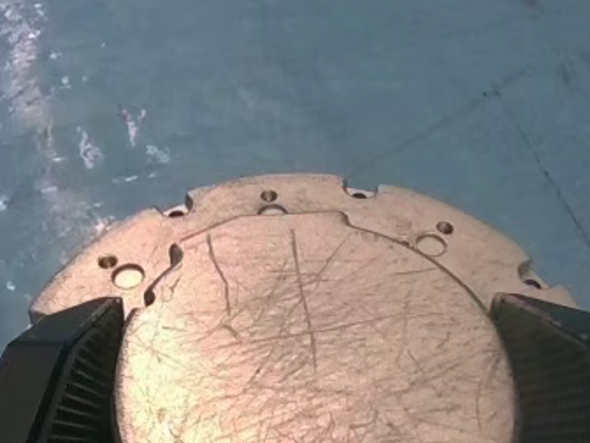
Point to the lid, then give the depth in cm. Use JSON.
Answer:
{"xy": [309, 384], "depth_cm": 9.2}

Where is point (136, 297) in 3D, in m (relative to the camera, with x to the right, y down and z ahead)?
(-0.025, 0.012, 0.108)

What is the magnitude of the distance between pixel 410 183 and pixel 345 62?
54mm

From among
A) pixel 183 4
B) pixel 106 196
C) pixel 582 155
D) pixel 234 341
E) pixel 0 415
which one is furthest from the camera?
pixel 183 4

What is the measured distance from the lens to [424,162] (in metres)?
0.19

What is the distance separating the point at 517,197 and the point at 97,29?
0.459 feet

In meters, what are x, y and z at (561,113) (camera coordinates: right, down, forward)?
(0.077, -0.031, 0.212)

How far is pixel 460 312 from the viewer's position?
10.3cm

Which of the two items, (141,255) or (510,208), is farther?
(510,208)

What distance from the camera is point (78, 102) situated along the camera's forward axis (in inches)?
7.87

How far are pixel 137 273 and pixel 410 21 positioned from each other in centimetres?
16.0

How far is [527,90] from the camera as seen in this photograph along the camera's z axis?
218 millimetres

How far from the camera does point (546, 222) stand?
184mm

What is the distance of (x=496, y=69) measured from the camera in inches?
8.82

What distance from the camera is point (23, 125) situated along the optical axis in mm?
192

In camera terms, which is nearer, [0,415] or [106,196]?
[0,415]

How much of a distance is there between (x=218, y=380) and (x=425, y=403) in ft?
0.09

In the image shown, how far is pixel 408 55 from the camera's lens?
0.23 m
